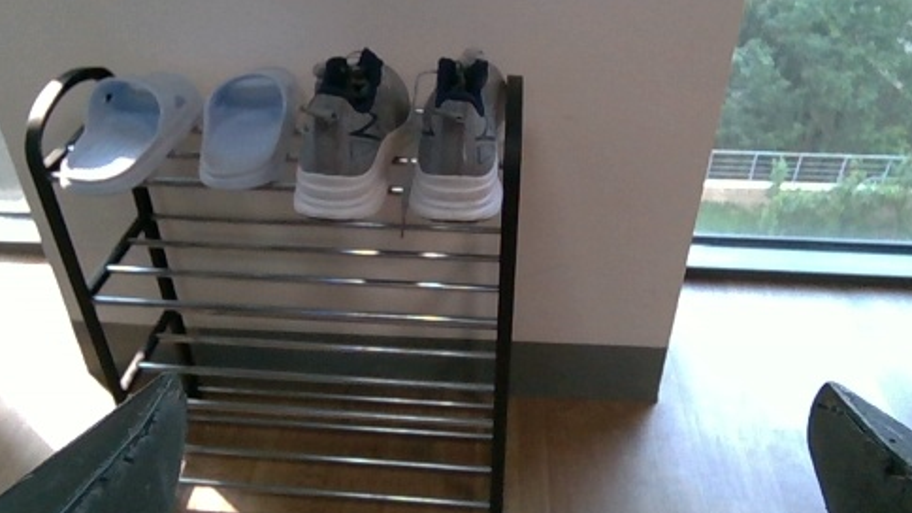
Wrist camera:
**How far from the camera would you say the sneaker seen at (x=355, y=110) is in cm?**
The sneaker seen at (x=355, y=110) sits about 69.9cm away.

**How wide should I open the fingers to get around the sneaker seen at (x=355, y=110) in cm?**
Something like 8.9cm.

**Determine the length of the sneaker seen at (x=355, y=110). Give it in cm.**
My estimate is 16.5cm.

